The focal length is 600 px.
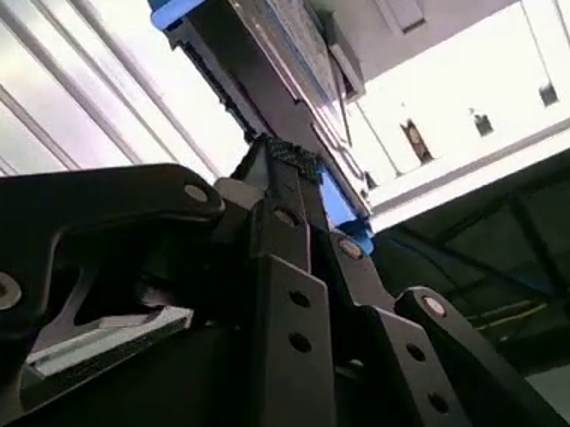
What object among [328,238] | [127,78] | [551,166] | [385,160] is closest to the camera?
[328,238]

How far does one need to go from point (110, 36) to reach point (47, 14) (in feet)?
0.120

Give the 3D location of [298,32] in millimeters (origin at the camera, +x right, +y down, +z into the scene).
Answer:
(5, -73, 239)

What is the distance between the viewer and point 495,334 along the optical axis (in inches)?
65.90

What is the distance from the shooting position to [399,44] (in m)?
0.332

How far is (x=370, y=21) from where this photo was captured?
0.323 metres

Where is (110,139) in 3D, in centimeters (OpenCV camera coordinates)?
(-11.2, -4.8, 37.7)

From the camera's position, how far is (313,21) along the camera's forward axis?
292 mm

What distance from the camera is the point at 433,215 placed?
4.656ft

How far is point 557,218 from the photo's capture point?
4.780 ft

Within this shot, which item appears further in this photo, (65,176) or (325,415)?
(65,176)

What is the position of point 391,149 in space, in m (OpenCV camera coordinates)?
(0.068, -0.041, 0.388)

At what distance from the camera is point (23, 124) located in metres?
0.367

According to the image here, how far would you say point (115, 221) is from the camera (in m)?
0.094

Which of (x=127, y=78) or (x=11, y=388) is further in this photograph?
(x=127, y=78)

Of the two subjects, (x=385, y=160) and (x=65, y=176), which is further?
(x=385, y=160)

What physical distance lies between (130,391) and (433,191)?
14.16 inches

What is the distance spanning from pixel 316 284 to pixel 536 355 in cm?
179.8

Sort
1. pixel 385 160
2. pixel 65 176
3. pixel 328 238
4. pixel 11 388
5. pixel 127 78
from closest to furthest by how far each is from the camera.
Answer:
pixel 11 388 → pixel 65 176 → pixel 328 238 → pixel 127 78 → pixel 385 160

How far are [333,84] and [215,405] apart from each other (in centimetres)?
20.0

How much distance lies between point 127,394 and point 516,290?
160.2 centimetres

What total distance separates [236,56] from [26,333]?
0.420 ft

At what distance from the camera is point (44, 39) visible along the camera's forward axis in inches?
13.11
